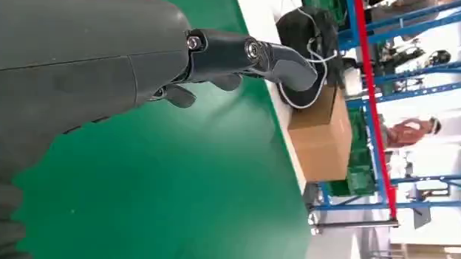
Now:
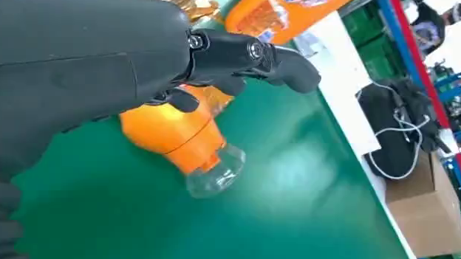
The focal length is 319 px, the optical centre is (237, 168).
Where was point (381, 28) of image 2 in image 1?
out of view
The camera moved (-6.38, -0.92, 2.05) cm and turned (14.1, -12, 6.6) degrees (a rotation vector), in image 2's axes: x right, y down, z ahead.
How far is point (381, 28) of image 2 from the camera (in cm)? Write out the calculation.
In image 1: out of view, so can't triangulate
Depth by eye ≈ 212.4 cm
